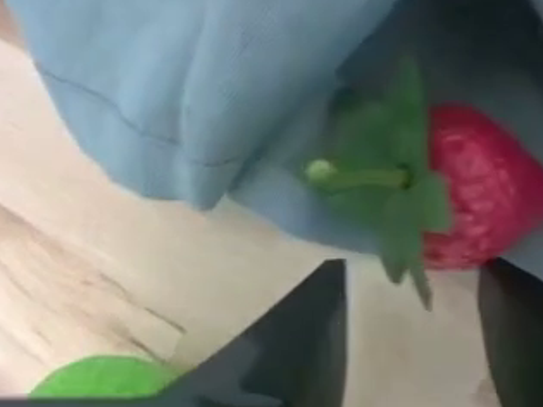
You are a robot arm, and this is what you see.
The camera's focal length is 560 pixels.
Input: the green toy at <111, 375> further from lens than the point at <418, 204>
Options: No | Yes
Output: Yes
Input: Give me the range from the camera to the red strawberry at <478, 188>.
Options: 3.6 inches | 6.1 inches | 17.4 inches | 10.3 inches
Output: 3.6 inches
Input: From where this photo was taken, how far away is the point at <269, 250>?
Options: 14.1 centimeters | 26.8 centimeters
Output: 14.1 centimeters
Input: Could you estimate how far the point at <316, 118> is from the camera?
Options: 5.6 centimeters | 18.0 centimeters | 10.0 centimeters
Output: 10.0 centimeters
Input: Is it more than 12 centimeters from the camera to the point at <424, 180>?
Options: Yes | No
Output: No
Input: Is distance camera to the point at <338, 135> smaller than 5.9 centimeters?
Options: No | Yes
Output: No
